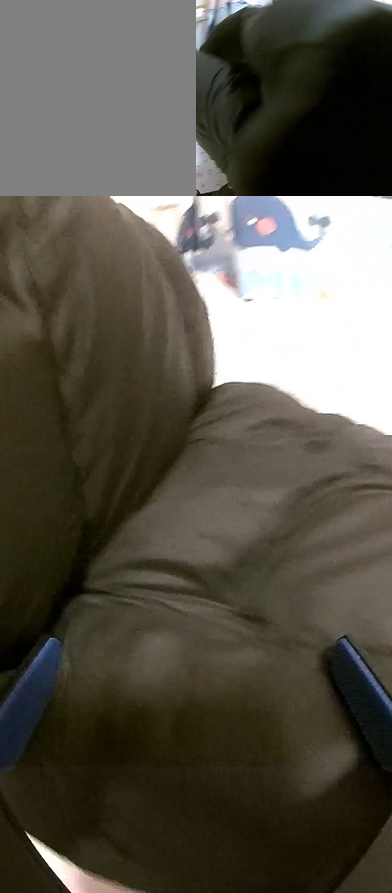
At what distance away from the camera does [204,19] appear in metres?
0.881

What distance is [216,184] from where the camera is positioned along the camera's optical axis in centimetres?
24.1

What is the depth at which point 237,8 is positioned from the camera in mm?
825

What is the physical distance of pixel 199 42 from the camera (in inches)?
37.68

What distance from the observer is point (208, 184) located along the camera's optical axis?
0.237 meters

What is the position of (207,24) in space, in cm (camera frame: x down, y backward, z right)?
(-59.8, -83.6, -64.5)

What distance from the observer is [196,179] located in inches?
9.47

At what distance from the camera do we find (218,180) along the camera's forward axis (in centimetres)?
25.2

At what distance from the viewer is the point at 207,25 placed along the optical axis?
84.5 centimetres

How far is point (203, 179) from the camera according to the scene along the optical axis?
24.5cm

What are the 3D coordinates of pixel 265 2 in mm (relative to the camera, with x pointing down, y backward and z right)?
(-730, -883, -208)
